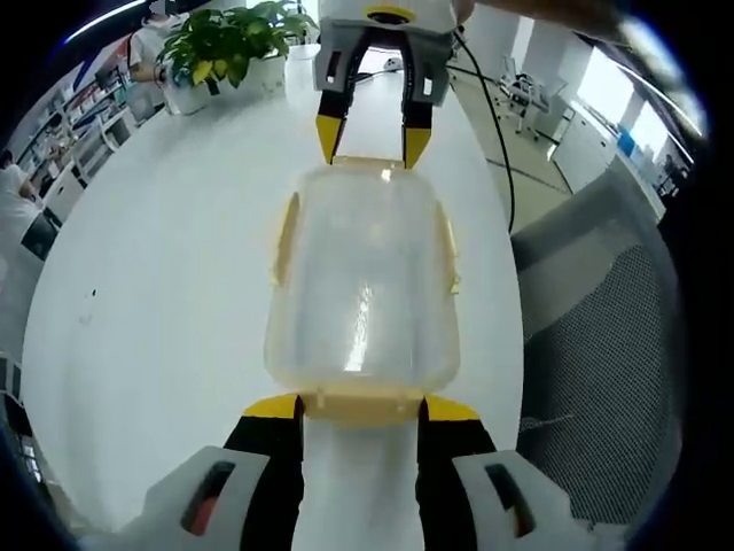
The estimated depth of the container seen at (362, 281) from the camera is 188mm.
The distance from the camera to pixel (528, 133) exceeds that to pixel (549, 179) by 437mm.
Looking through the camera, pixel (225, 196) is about 278mm away.
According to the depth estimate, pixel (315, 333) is 171mm from the camera.
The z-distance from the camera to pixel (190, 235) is 248mm.
